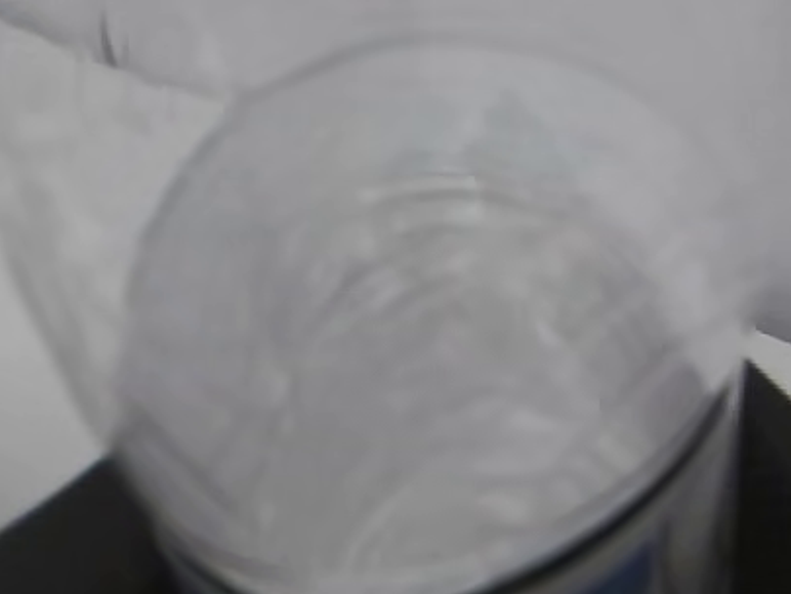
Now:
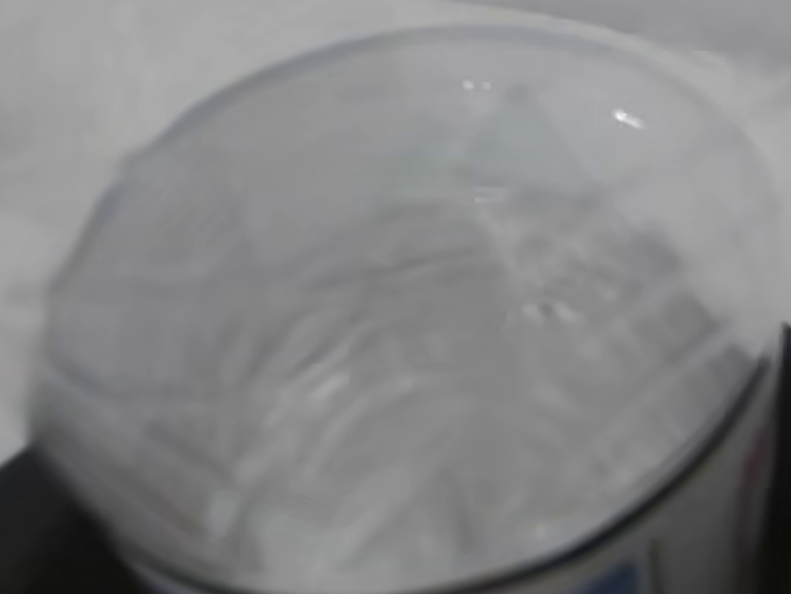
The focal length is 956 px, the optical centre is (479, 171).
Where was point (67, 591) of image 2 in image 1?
on the gripper
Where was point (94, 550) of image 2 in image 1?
on the gripper
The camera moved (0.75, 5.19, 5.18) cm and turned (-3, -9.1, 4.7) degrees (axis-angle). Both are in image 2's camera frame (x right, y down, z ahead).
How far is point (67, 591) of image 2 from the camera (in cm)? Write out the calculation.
Match in image 1: it moves with the camera, so can't triangulate
Depth by eye ≈ 7.5 cm
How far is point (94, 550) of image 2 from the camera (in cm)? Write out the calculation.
Match in image 1: it moves with the camera, so can't triangulate
Depth by eye ≈ 8.0 cm
